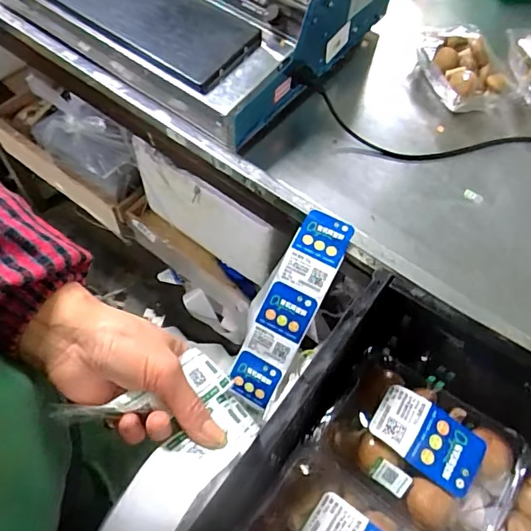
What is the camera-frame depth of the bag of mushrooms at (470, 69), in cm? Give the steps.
Edge pixels: (430, 27), (482, 110)
Actual span parallel to the image plane ≈ 15.5 cm
Span in pixels = √((482 - 430)² + (110 - 27)²) = 98 px
Focal length ≈ 480 px
Distance = focal length · actual span / span in pixels = 480 · 15.5 / 98 = 75.9 cm
